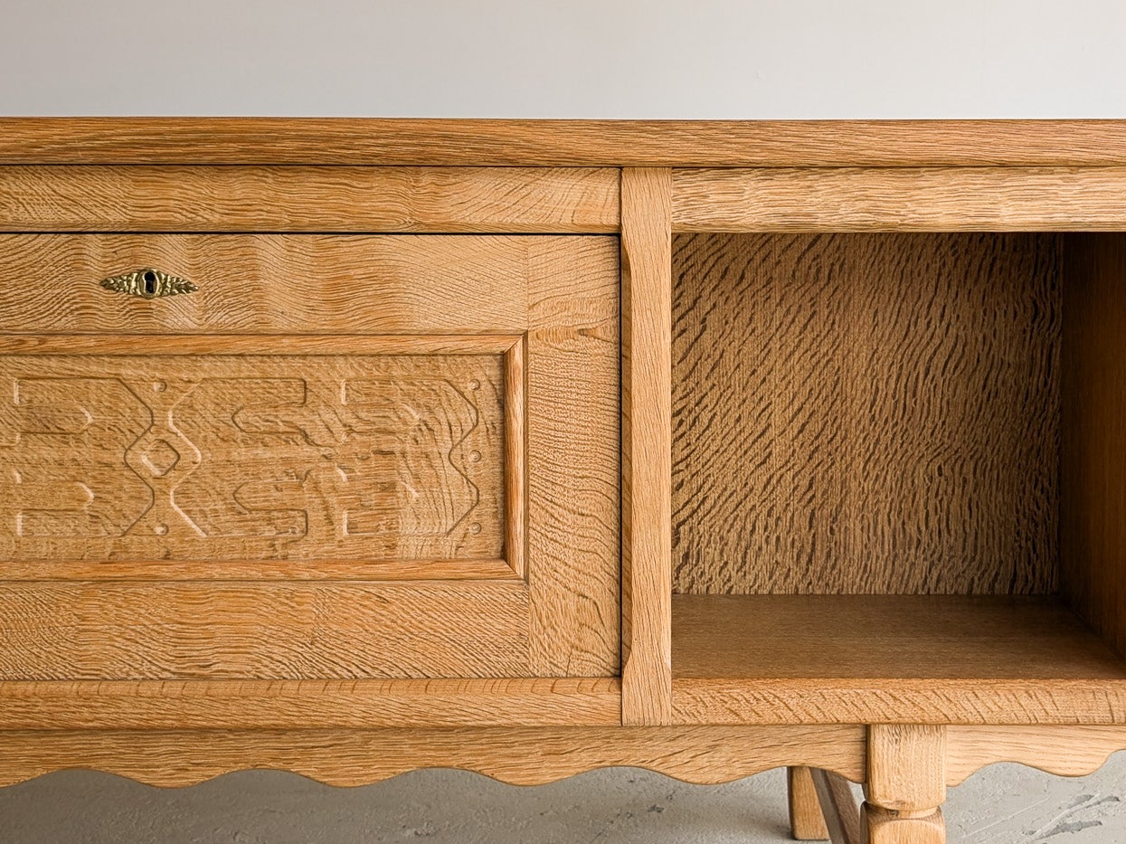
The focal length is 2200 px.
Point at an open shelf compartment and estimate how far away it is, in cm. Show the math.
Pixel: (913, 477)
Edge pixels: (860, 717), (968, 232)
Span in pixels = √((968 - 860)² + (717 - 232)²) = 497 px
Actual span ≈ 42.4 cm
Distance from the camera = focal length × actual span / span in pixels = 2200 × 42.4 / 497 = 187.7 cm
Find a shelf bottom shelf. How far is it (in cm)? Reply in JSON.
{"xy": [894, 660], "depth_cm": 161.4}
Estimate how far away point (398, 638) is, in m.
1.54
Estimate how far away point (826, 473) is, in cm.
189.4
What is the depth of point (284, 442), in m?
1.53
